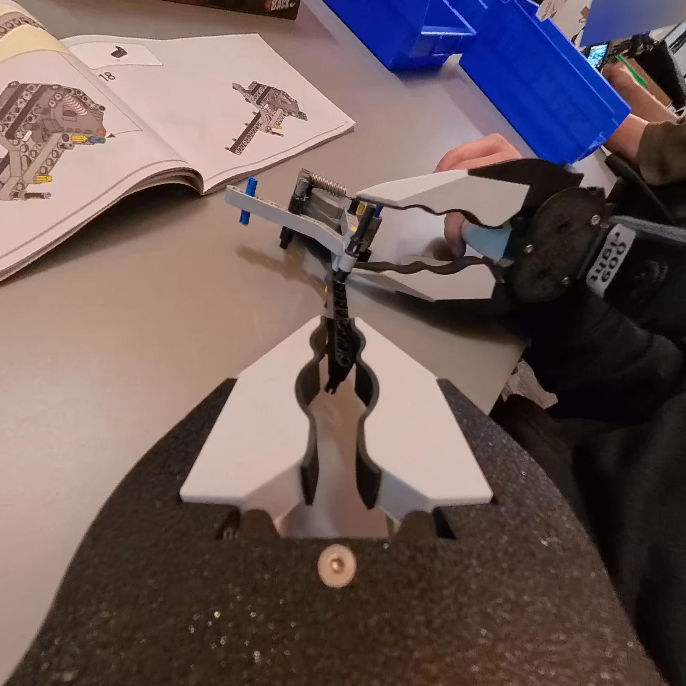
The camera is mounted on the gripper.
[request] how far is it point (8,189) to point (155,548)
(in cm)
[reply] Approx. 18.3 cm
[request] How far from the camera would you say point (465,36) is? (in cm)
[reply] Approx. 46.9 cm
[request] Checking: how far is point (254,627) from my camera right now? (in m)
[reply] Approx. 0.042 m
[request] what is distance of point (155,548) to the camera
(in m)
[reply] Approx. 0.054 m
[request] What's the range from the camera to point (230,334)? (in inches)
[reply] Approx. 6.7 in
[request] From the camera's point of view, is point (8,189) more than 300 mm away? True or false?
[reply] False
